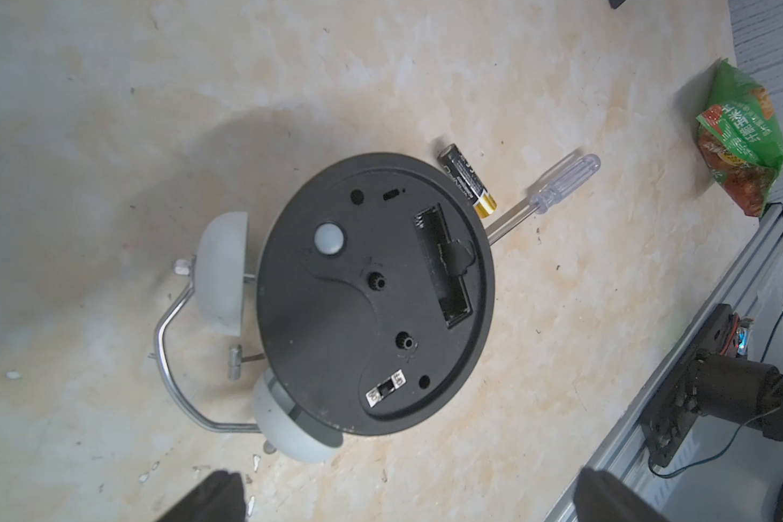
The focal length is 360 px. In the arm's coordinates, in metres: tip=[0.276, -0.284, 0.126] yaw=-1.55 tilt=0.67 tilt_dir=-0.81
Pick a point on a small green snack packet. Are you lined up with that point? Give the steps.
Small green snack packet: pixel (742, 143)
Where the gripper would land, going straight down: (327, 405)
Offset right in the image ≈ 0.402 m
Offset up in the image ≈ 0.156 m
Image right, in the arm's axes = (cos(yaw), sin(yaw)) = (cos(-1.55), sin(-1.55)) = (0.021, -1.000)
Image up, in the arm's axes = (-sin(yaw), cos(yaw)) = (1.000, 0.021)
Move = offset right × image right + offset up × image up = 0.402 × (0.021, -1.000) + 0.156 × (1.000, 0.021) = (0.164, -0.399) m
Target = tip + move = (0.276, -0.284) + (0.164, -0.399) = (0.440, -0.683) m
Distance to move = √(0.164² + (-0.399)²) = 0.431 m
Lined up (within 0.02 m)? 0.431 ≥ 0.02, so no
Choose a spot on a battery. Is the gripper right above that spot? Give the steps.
Battery: pixel (453, 160)
Where the gripper would land, going straight down: (327, 405)
Offset right in the image ≈ 0.092 m
Offset up in the image ≈ 0.110 m
Image right, in the arm's axes = (cos(yaw), sin(yaw)) = (cos(-1.55), sin(-1.55)) = (0.021, -1.000)
Image up, in the arm's axes = (-sin(yaw), cos(yaw)) = (1.000, 0.021)
Move = offset right × image right + offset up × image up = 0.092 × (0.021, -1.000) + 0.110 × (1.000, 0.021) = (0.112, -0.090) m
Target = tip + move = (0.276, -0.284) + (0.112, -0.090) = (0.388, -0.374) m
Distance to move = √(0.112² + (-0.090)²) = 0.144 m
Lined up (within 0.02 m)? 0.144 ≥ 0.02, so no
